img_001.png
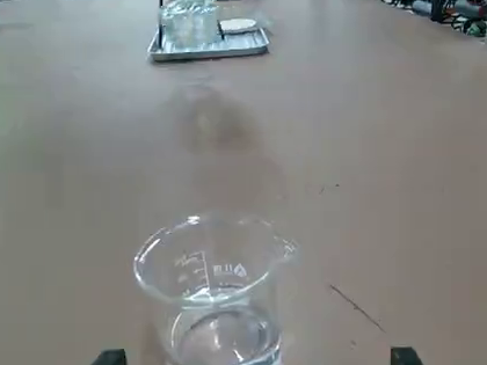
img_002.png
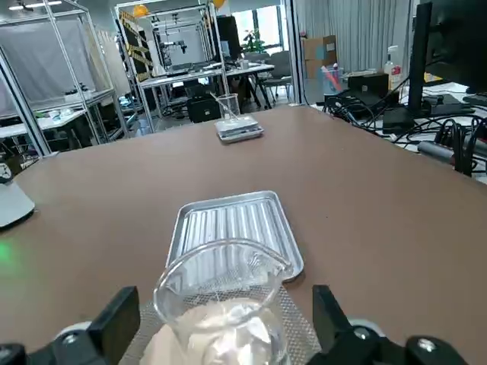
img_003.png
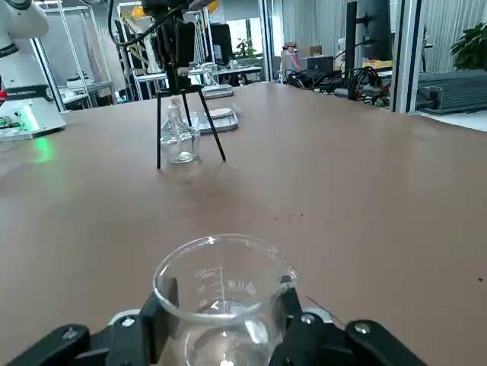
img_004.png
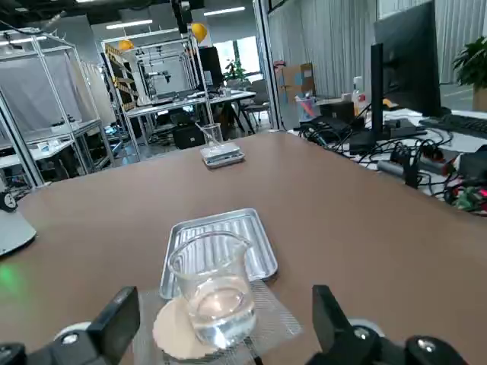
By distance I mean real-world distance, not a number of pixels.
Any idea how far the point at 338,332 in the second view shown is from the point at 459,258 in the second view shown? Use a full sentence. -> The 3D distance between the point at 338,332 in the second view shown and the point at 459,258 in the second view shown comes to 37.6 cm.
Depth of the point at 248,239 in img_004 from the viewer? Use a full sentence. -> The point at 248,239 in img_004 has a depth from the camera of 58.5 cm.
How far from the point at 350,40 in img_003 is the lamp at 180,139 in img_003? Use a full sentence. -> The point at 350,40 in img_003 lies at a distance from the lamp at 180,139 in img_003 of about 114.0 cm.
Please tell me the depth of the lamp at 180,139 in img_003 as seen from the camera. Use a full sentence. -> As far as I can tell, the lamp at 180,139 in img_003 is 50.9 cm from the camera.
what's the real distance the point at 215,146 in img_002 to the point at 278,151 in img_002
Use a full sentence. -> The point at 278,151 in img_002 lies at a distance from the point at 215,146 in img_002 of about 24.3 cm.
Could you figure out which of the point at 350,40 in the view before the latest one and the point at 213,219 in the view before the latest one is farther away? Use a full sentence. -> When the point at 350,40 in the view before the latest one and the point at 213,219 in the view before the latest one are compared by camera distance, the farther is the point at 350,40 in the view before the latest one.
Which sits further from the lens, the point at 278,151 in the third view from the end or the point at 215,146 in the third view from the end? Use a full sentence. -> When the point at 215,146 in the third view from the end and the point at 278,151 in the third view from the end are compared by camera distance, the farther is the point at 215,146 in the third view from the end.
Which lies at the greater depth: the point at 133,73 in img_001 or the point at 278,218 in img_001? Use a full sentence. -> When the point at 133,73 in img_001 and the point at 278,218 in img_001 are compared by camera distance, the farther is the point at 133,73 in img_001.
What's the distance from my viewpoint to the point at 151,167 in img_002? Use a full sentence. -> The depth at the point at 151,167 in img_002 is 91.5 cm.
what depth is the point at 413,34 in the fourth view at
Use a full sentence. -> The point at 413,34 in the fourth view sits 89.8 cm from the camera.
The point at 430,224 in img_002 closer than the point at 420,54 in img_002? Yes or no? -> yes
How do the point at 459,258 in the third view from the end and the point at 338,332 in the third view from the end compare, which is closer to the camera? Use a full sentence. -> Of the point at 338,332 in the third view from the end and the point at 459,258 in the third view from the end, the one nearer the lens is the point at 338,332 in the third view from the end.
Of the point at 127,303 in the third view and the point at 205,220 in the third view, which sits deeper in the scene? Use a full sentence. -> Depth comparison of the point at 127,303 in the third view and the point at 205,220 in the third view: the farther is the point at 205,220 in the third view.
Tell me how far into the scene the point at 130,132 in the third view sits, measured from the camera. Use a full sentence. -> The distance from the camera to the point at 130,132 in the third view comes out to 83.2 cm.
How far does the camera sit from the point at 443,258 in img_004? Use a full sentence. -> The distance from the camera to the point at 443,258 in img_004 comes out to 45.2 cm.
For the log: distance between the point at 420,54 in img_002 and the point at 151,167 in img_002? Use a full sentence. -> The vector from the point at 420,54 in img_002 to the point at 151,167 in img_002 has a length of 93.8 cm.
